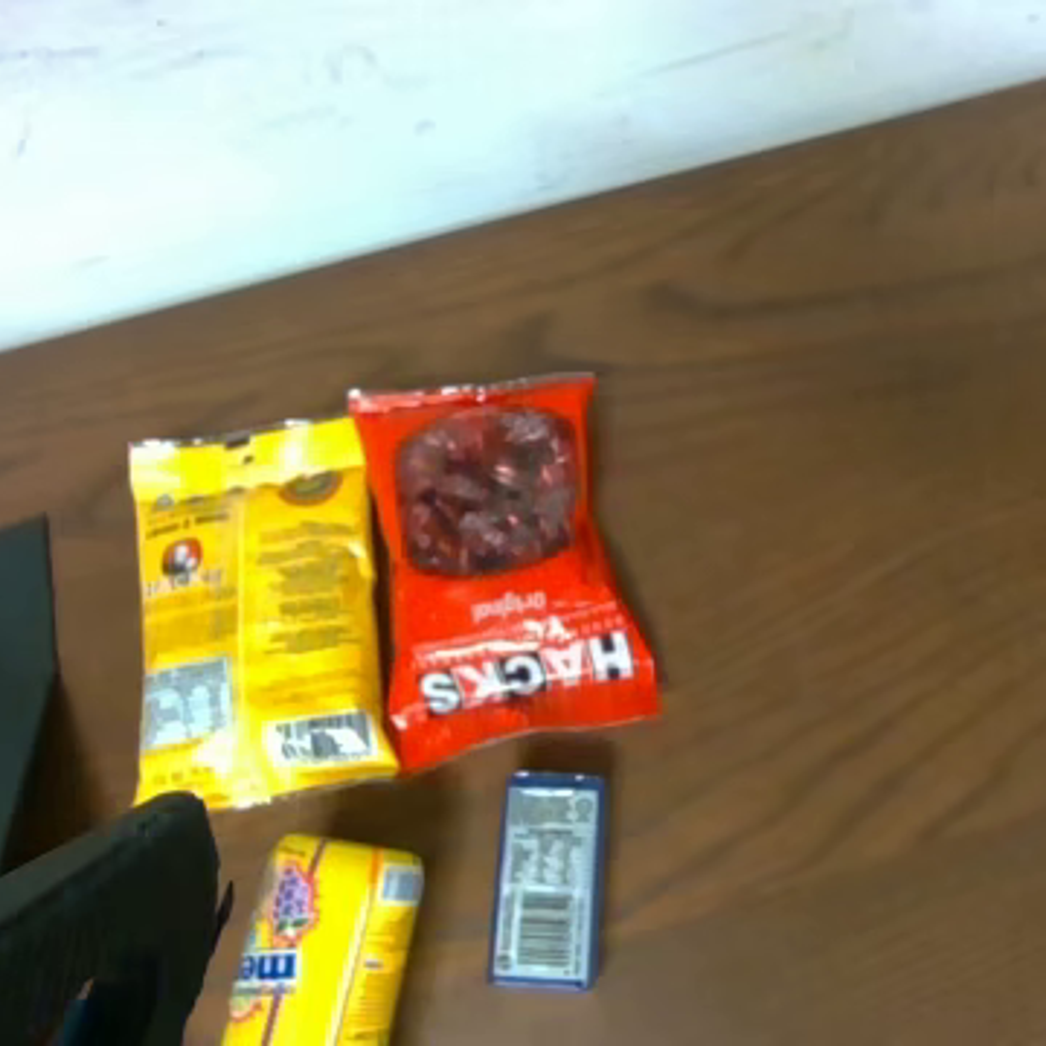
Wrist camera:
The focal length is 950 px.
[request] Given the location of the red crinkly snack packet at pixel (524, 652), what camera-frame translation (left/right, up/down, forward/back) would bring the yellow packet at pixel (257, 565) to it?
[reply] right 11.6cm, down 3.5cm, back 1.4cm
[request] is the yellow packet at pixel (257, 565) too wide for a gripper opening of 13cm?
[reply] no
